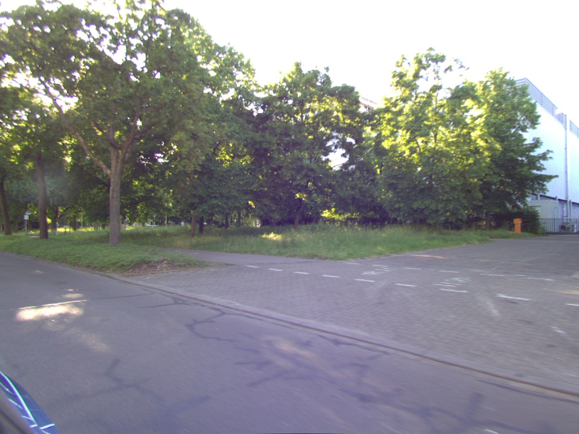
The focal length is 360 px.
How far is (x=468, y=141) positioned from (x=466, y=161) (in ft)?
5.80

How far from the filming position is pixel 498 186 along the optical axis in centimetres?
2563

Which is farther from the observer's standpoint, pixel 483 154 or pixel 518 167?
pixel 518 167

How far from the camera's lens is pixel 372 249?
14.4 m

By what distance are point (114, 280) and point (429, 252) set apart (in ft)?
38.1

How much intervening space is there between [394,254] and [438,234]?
8.39 metres

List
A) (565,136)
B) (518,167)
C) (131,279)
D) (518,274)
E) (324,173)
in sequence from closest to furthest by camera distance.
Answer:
(518,274) < (131,279) < (324,173) < (518,167) < (565,136)

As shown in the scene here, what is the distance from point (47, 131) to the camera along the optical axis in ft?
56.0

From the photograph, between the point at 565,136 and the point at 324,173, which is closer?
the point at 324,173

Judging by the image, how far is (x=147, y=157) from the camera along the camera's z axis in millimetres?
26861

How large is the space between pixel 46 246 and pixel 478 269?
20.2 meters

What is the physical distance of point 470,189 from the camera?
21.2 metres

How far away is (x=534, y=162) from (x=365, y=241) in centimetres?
1641

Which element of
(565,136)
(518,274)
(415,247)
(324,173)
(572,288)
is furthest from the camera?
(565,136)

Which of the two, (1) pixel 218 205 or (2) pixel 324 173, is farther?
(2) pixel 324 173

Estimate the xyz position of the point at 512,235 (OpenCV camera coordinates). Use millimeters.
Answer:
(15297, 1228, 24142)

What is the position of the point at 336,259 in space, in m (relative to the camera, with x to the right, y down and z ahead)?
(1.60, 1.38, 12.14)

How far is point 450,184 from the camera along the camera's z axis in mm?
19984

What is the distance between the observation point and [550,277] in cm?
800

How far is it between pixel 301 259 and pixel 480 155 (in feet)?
61.1

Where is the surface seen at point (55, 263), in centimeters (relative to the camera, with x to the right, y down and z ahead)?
(-967, 187, 1534)

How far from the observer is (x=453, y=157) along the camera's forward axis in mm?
20000

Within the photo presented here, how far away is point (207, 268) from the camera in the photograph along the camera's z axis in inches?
449
